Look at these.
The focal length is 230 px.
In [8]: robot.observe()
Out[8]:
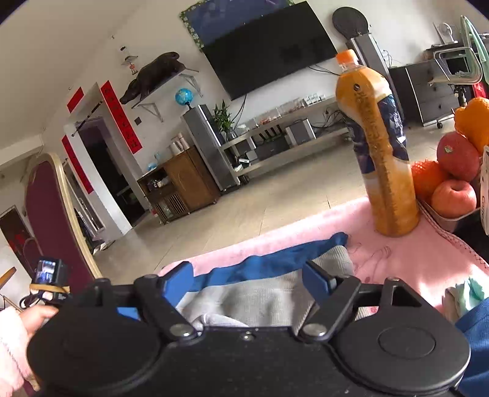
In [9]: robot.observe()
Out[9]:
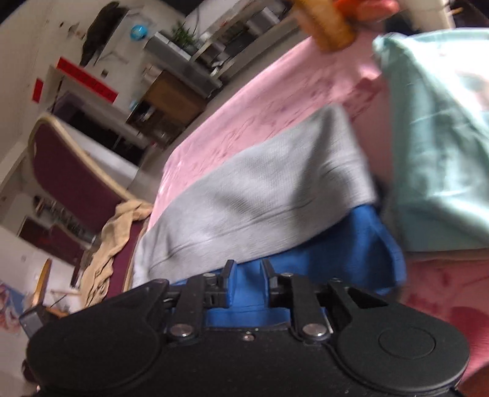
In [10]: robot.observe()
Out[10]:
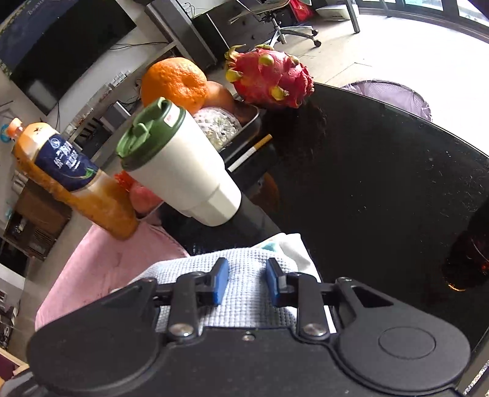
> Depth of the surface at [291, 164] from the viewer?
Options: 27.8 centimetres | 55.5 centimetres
27.8 centimetres
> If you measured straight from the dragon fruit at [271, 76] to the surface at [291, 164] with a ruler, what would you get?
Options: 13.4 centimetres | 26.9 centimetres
13.4 centimetres
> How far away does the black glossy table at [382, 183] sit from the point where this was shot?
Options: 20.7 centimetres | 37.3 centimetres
20.7 centimetres
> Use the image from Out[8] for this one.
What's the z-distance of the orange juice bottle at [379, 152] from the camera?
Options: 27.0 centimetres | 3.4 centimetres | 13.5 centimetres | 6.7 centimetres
27.0 centimetres
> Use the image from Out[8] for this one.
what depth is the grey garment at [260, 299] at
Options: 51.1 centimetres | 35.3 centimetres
35.3 centimetres
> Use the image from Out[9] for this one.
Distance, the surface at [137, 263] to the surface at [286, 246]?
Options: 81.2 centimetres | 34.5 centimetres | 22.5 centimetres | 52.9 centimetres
34.5 centimetres
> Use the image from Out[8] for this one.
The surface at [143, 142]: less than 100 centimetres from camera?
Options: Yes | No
No
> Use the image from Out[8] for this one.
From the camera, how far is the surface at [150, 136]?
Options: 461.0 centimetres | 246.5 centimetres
246.5 centimetres
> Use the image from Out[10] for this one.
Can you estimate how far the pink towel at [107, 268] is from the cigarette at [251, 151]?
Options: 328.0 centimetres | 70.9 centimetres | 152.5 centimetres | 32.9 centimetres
32.9 centimetres
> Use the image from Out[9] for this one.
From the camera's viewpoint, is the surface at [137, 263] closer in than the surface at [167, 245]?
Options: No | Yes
No
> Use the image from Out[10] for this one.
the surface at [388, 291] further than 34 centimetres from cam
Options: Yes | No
No
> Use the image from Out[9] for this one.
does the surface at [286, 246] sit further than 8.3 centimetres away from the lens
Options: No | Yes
Yes
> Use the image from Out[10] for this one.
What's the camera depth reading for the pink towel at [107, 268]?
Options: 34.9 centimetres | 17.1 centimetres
34.9 centimetres
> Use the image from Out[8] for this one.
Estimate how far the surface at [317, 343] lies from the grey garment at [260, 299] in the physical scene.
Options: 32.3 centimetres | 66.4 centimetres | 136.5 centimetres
32.3 centimetres
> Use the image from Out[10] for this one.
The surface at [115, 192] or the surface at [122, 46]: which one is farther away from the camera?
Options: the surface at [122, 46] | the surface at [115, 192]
the surface at [122, 46]
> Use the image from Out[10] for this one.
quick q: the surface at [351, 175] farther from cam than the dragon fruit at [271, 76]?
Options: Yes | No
No
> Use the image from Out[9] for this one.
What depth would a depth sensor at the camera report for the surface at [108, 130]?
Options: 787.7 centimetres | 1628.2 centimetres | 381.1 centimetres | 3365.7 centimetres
381.1 centimetres
